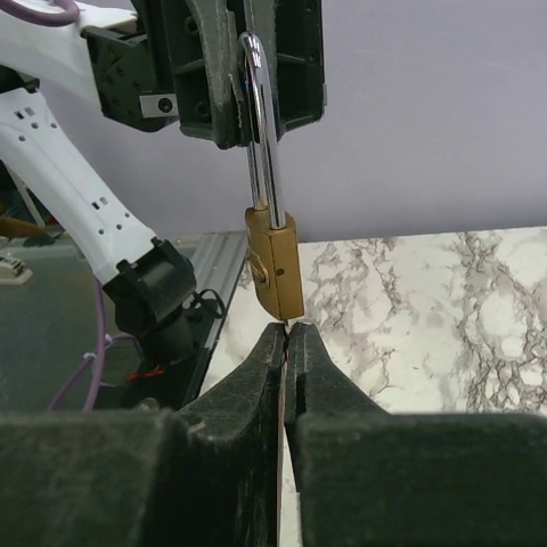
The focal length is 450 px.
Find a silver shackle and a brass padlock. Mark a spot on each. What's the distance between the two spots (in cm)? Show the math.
Silver shackle: pixel (262, 143), depth ~ 11.9 cm
Brass padlock: pixel (272, 255), depth ~ 12.0 cm
Gap in the image plane ~ 3.0 cm
Depth gap = 12.0 - 11.9 = 0.1 cm
Distance = sqrt(gap in the image plane**2 + depth gap**2) = sqrt(3.0**2 + 0.1**2) = 3.0 cm
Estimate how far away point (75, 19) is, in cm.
29.9
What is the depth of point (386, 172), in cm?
68.6
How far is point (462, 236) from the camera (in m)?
0.683
